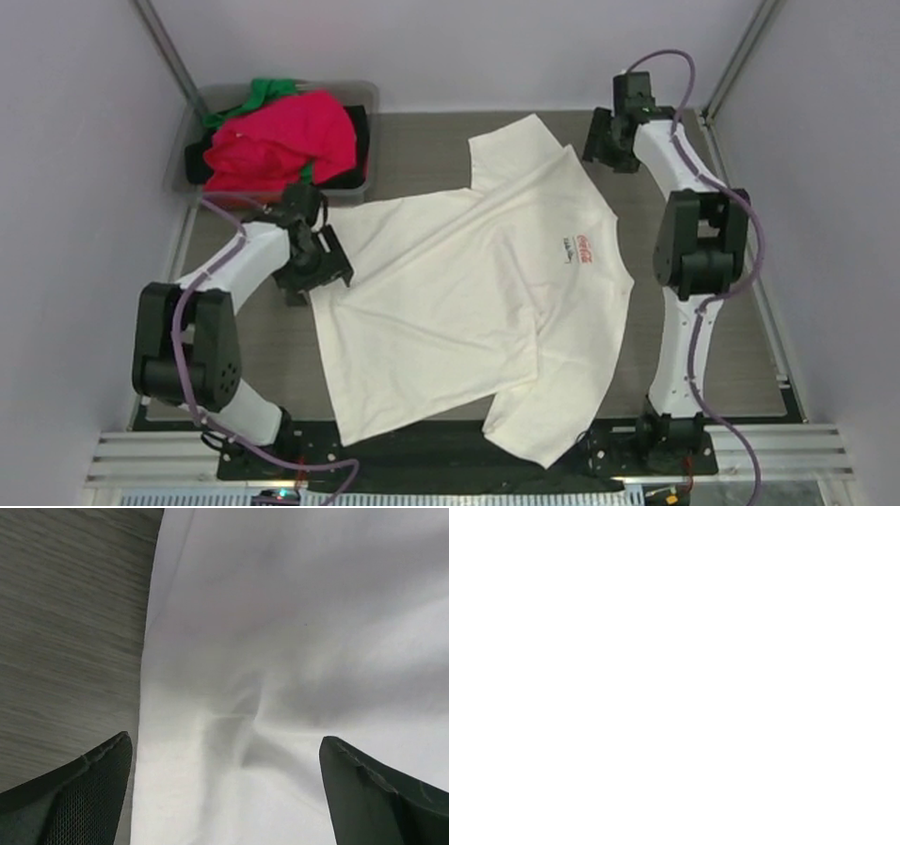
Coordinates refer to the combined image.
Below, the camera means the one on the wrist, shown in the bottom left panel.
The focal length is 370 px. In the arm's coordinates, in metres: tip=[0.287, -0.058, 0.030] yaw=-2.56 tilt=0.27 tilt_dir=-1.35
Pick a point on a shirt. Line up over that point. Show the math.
Shirt: pixel (358, 608)
Going straight down, the gripper lands at: (224, 710)
Error right in the image ~ 0.052 m
Error up in the image ~ 0.047 m
Image right, in the arm's axes = (cos(yaw), sin(yaw)) = (cos(-2.56), sin(-2.56)) = (-0.836, -0.549)
Image up, in the arm's axes = (-sin(yaw), cos(yaw)) = (0.549, -0.836)
Move = error right * image right + error up * image up = 0.052 * (-0.836, -0.549) + 0.047 * (0.549, -0.836) = (-0.018, -0.068) m
Target = tip + move = (0.287, -0.058) + (-0.018, -0.068) = (0.269, -0.126) m
Length of the move = sqrt((-0.018)**2 + (-0.068)**2) = 0.070 m
Lined up already (within 0.02 m)? 0.070 >= 0.02, so no
